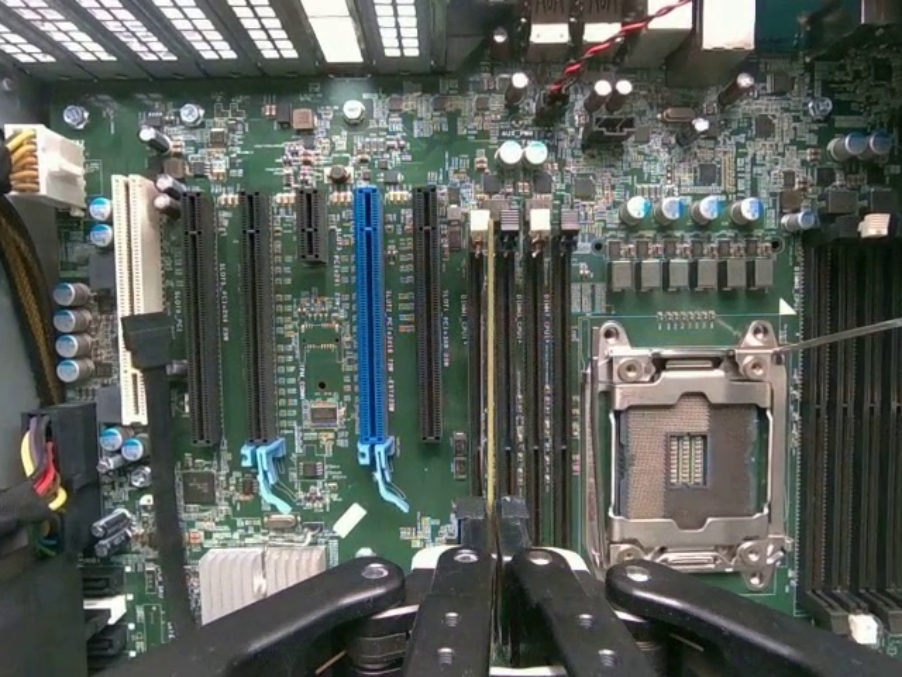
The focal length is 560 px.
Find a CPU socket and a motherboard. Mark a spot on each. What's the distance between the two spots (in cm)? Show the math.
CPU socket: at (684, 440), depth ≈ 20.5 cm
Motherboard: at (437, 292), depth ≈ 20.1 cm
Gap in the image plane ≈ 10.6 cm
Depth gap = 20.5 - 20.1 = 0.4 cm
Total distance = √(gap in the image plane² + depth gap²) = √(10.6² + 0.4²) = 10.6 cm
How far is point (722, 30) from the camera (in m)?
0.172
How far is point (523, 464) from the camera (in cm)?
20.5
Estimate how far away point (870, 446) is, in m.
0.207
